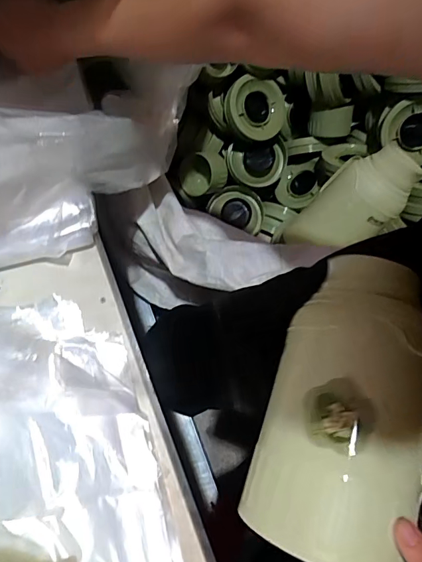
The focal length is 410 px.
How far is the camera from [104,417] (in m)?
0.450

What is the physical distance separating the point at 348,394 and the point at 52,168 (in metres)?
0.394

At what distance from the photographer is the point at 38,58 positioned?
0.464m

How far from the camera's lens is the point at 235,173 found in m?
0.964

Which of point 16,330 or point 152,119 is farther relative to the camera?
point 152,119

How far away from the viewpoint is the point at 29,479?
430 millimetres

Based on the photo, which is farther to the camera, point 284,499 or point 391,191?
point 391,191

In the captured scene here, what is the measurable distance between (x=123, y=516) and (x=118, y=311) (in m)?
0.222

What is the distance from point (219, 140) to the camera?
957mm

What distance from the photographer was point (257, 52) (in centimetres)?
36.0

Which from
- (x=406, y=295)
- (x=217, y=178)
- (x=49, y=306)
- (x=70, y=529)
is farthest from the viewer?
(x=217, y=178)

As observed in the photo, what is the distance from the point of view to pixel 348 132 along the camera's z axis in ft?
3.081

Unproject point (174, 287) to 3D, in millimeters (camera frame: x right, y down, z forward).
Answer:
(-80, 14, 900)

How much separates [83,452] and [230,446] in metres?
0.694

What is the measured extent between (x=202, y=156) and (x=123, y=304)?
1.673 ft

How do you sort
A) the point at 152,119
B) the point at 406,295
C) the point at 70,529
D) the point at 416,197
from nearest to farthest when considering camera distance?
the point at 406,295
the point at 70,529
the point at 152,119
the point at 416,197

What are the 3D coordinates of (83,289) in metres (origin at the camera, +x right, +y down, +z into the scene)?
(-0.158, 0.010, 0.503)

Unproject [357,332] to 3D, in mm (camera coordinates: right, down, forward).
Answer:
(119, 41, 343)

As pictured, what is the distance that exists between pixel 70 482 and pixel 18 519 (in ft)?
0.207

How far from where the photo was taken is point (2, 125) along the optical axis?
43.2 cm

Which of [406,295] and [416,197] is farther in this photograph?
[416,197]

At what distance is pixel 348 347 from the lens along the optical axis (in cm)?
33.9

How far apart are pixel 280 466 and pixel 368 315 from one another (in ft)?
0.463
